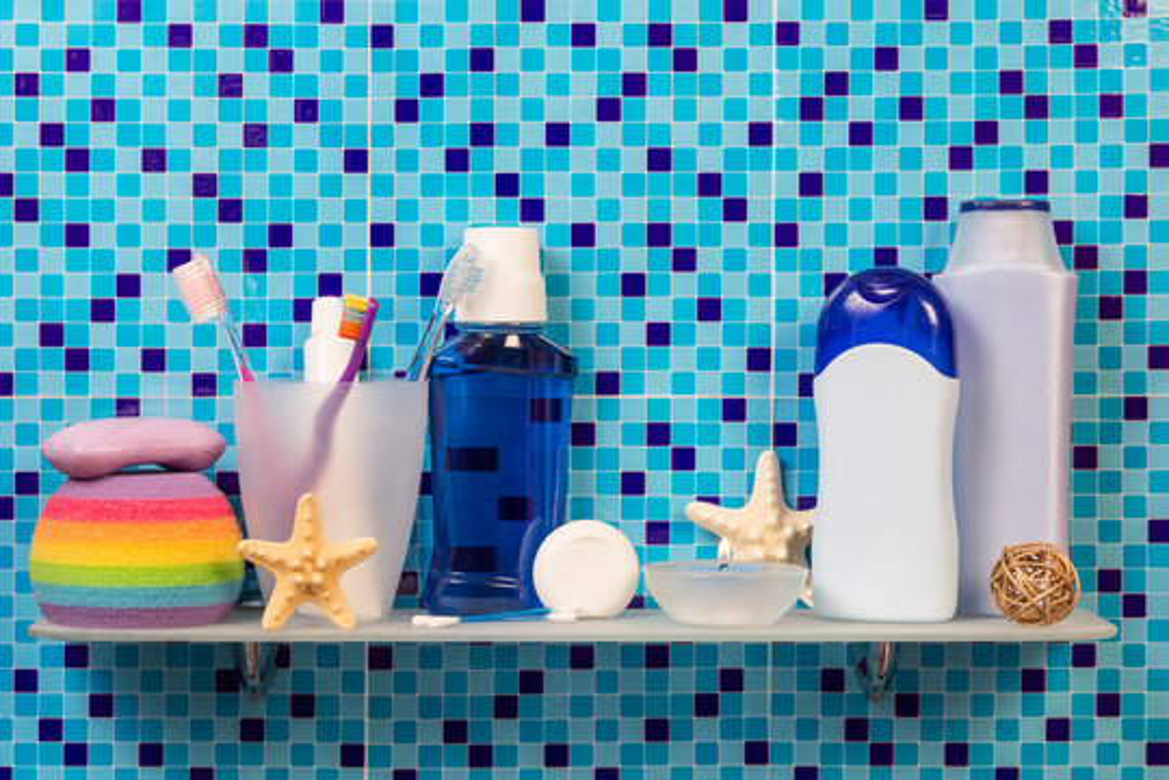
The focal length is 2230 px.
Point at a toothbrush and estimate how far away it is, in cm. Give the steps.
Location: (340, 391)
Edge pixels: (306, 490), (366, 297)
Size in pixels = √((366 - 306)² + (490 - 297)²) = 202 px
Physical size ≈ 9.9 cm
Depth = focal length · physical size / size in pixels = 2230 · 9.9 / 202 = 109.3 cm
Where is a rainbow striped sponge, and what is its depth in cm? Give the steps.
Location: (137, 553)
Edge pixels: (29, 557), (234, 547)
Size in pixels = √((234 - 29)² + (557 - 547)²) = 205 px
Physical size ≈ 9.7 cm
Depth = focal length · physical size / size in pixels = 2230 · 9.7 / 205 = 105.5 cm
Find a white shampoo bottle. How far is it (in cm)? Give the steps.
Location: (1009, 384)
Edge pixels: (996, 614), (1014, 202)
Size in pixels = √((1014 - 996)² + (614 - 202)²) = 412 px
Physical size ≈ 20.1 cm
Depth = focal length · physical size / size in pixels = 2230 · 20.1 / 412 = 108.8 cm
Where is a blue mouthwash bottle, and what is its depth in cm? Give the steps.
Location: (496, 436)
Edge pixels: (483, 609), (514, 228)
Size in pixels = √((514 - 483)² + (609 - 228)²) = 382 px
Physical size ≈ 18.9 cm
Depth = focal length · physical size / size in pixels = 2230 · 18.9 / 382 = 110.3 cm
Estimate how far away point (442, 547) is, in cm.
111.2
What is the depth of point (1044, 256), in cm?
108.9
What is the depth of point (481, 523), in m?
1.11
